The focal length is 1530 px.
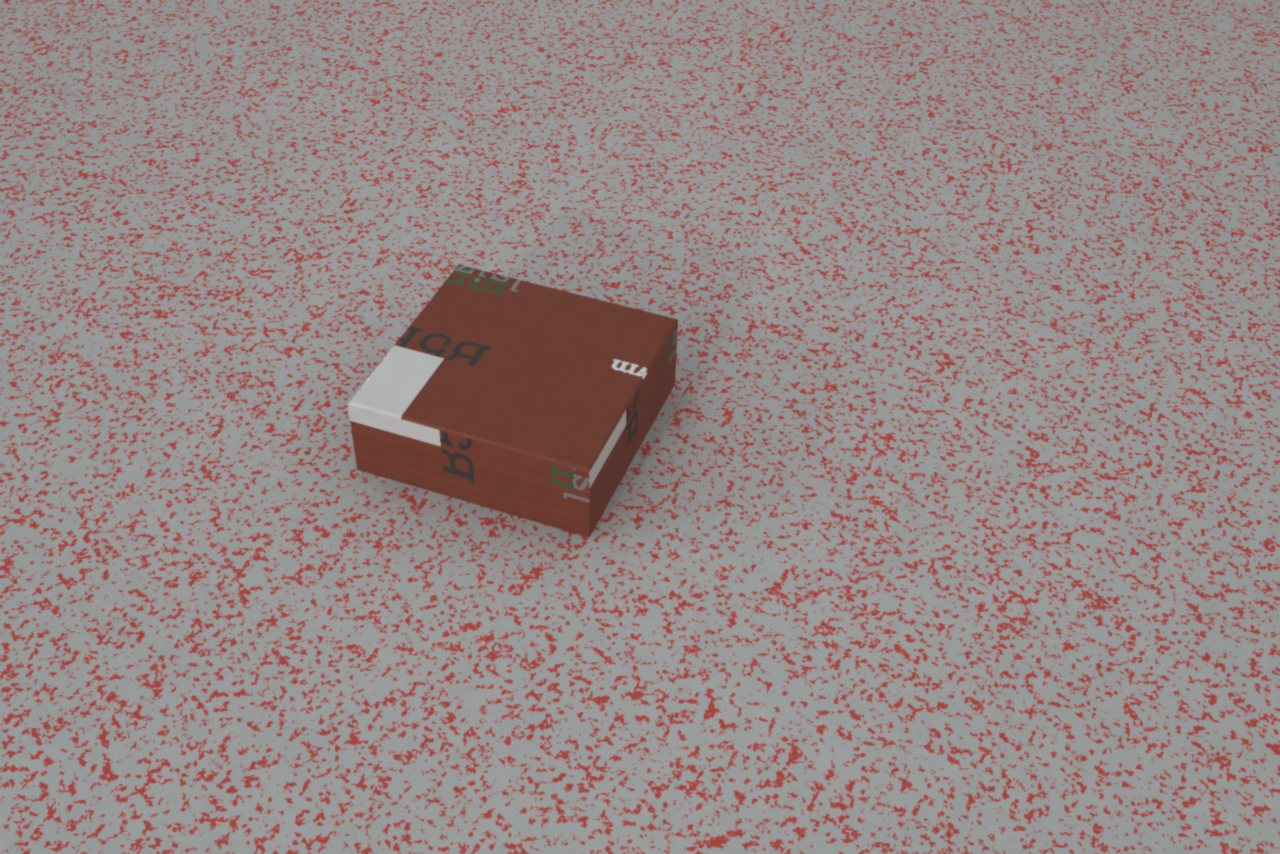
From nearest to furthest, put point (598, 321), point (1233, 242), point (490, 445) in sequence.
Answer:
point (490, 445) → point (598, 321) → point (1233, 242)

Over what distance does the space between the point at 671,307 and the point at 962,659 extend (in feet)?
0.578

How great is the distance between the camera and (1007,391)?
0.513m

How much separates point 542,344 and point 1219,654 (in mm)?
219

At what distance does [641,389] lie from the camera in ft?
1.545

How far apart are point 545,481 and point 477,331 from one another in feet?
0.207

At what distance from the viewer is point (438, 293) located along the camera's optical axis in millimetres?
498

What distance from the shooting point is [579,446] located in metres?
0.446

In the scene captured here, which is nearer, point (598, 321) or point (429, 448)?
point (429, 448)

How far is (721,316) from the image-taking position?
0.539m

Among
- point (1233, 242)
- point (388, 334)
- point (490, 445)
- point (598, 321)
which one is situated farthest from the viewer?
point (1233, 242)

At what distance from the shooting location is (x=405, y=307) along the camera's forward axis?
539 millimetres

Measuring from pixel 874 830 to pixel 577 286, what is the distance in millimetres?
239

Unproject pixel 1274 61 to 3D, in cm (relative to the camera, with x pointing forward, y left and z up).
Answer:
(68.5, -28.4, 16.4)

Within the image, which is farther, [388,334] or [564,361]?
[388,334]

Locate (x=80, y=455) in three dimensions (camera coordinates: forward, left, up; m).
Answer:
(0.480, 0.176, -0.009)

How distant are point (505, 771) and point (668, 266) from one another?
22.6cm

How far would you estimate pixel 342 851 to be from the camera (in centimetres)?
37.8

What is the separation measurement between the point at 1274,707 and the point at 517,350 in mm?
242

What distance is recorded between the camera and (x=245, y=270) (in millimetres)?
553

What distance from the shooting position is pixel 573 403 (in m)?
0.460

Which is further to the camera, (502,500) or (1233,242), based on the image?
(1233,242)

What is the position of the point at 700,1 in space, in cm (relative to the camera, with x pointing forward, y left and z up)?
(71.5, -2.8, 19.9)
